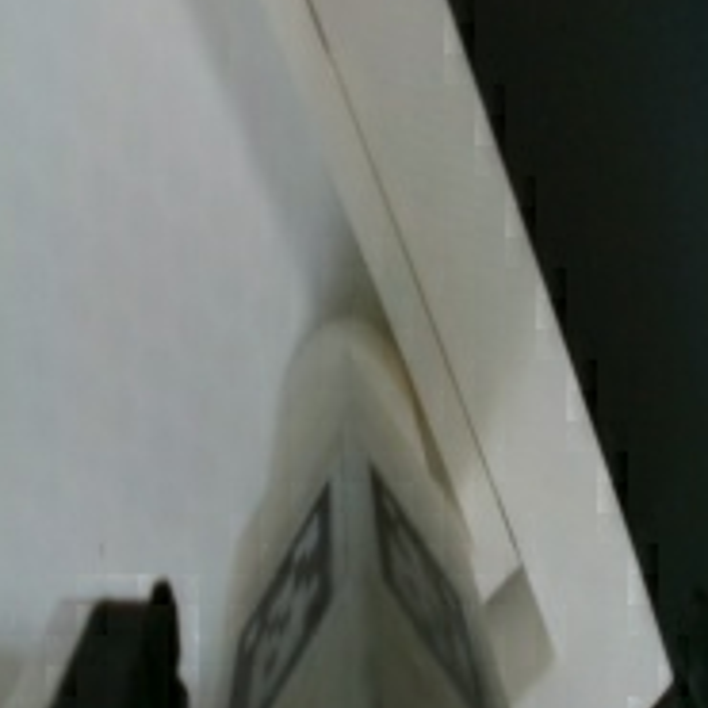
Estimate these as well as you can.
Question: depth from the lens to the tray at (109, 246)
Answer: Approximately 5.3 inches

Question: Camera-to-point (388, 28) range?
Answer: Approximately 4.1 inches

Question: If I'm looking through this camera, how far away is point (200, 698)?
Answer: Approximately 5.8 inches

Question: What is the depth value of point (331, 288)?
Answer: Approximately 5.4 inches

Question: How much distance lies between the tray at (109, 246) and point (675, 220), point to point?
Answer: Approximately 5.1 inches

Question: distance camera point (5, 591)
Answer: Approximately 5.8 inches

